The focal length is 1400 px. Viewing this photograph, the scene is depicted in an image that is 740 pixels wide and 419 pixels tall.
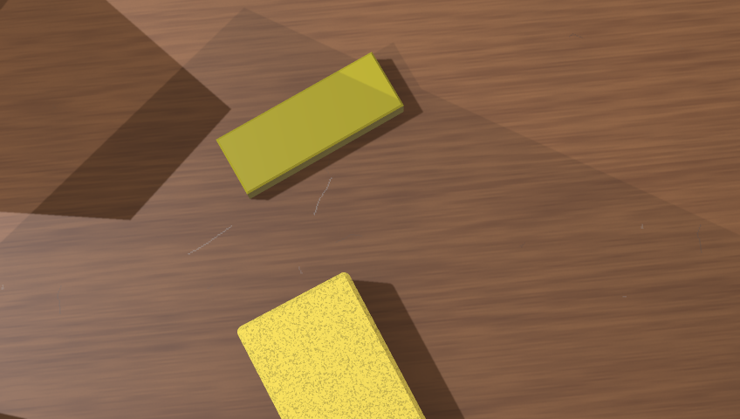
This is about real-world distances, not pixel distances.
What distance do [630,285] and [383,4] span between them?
7.04 inches

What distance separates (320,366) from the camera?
24.47 inches

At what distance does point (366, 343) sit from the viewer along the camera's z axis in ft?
2.044

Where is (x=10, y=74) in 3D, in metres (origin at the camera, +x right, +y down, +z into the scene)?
(-0.173, -0.065, 0.677)

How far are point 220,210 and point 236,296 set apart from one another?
0.136 ft

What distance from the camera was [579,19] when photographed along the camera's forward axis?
0.679m

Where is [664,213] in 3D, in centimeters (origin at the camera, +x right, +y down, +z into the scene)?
(13.9, 0.2, 66.5)

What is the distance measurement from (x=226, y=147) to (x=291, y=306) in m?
0.084

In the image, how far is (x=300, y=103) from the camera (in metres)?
0.657

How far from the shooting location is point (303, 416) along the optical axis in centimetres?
61.8

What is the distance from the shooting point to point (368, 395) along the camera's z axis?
0.620m

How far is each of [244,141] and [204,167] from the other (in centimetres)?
2.8

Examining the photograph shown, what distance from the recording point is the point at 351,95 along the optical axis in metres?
0.658

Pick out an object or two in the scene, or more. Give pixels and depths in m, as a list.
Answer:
- block (311,125): 0.656 m

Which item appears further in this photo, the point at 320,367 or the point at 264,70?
the point at 264,70

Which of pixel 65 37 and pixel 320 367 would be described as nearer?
pixel 320 367

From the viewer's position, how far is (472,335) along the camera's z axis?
25.87 inches
